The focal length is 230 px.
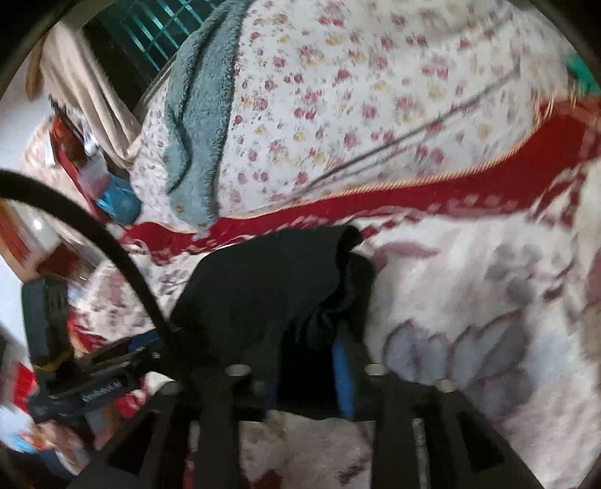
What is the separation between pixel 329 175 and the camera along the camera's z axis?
0.39 m

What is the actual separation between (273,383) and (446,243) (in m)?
0.20

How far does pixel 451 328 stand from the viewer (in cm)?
14.0

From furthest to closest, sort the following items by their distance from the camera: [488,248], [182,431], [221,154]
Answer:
[221,154] > [488,248] > [182,431]

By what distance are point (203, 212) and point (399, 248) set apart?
500mm

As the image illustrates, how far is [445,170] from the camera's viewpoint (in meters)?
0.29

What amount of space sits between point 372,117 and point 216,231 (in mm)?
413

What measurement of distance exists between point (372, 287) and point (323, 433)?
4.96 inches

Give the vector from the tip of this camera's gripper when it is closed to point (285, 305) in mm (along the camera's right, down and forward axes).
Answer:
(-12, -13, 11)

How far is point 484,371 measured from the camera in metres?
0.10

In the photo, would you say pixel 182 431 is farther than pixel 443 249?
No

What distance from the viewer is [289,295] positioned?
142 millimetres

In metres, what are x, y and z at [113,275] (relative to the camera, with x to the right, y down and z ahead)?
(-0.604, 0.030, 0.557)

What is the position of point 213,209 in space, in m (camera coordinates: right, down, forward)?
(-0.229, -0.147, 0.552)

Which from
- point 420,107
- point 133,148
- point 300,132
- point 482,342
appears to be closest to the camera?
point 482,342

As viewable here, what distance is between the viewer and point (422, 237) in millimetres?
218

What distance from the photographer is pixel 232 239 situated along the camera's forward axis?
45.0 centimetres

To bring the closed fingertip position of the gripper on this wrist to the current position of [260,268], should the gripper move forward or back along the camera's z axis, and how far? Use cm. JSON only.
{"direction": "forward", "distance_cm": 3.9}

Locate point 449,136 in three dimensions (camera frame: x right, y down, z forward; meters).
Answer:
(0.225, -0.199, 0.259)

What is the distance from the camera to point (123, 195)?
0.90m

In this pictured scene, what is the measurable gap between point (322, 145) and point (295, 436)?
0.41 meters

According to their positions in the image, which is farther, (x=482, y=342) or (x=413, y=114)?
(x=413, y=114)

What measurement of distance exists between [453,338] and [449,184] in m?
0.26

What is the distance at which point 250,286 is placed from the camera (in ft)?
0.54

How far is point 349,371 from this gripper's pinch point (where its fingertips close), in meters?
0.05

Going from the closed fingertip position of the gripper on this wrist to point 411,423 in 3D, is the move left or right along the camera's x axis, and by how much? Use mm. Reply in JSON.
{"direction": "right", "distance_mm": 31}

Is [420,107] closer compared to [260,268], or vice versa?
[260,268]
